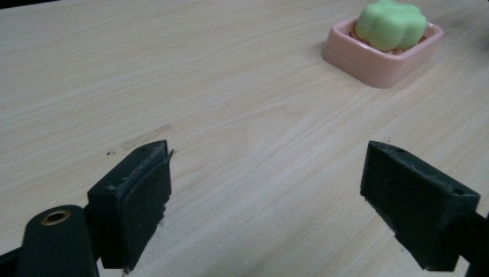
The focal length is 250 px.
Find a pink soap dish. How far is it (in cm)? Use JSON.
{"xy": [380, 67], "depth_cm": 24.3}
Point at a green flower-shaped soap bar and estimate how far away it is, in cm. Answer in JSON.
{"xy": [391, 22], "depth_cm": 24.9}
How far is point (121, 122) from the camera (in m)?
0.203
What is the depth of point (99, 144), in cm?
18.8
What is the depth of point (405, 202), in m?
0.075
